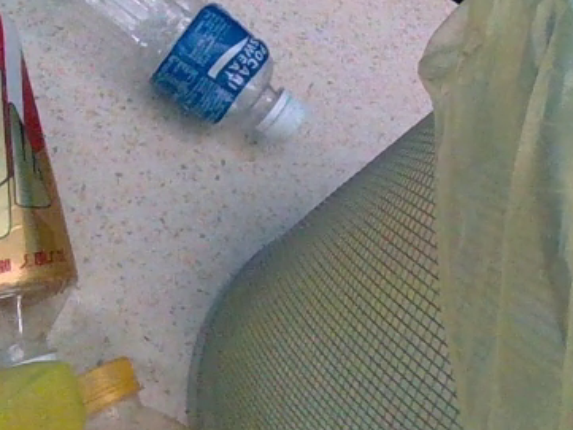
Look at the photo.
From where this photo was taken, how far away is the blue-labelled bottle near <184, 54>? Approximately 358 mm.
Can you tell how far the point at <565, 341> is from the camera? The depth is 105 mm.
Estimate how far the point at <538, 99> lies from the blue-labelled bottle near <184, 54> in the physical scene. Best guess: 272 mm.
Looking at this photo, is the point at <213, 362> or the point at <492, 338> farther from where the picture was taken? the point at <213, 362>
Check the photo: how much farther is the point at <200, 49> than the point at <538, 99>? Depth difference is 241 mm.
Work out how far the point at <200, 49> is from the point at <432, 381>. It's about 249 mm.
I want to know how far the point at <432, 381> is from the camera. Its depth is about 177 mm.
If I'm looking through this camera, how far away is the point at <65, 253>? 300 mm, roughly.
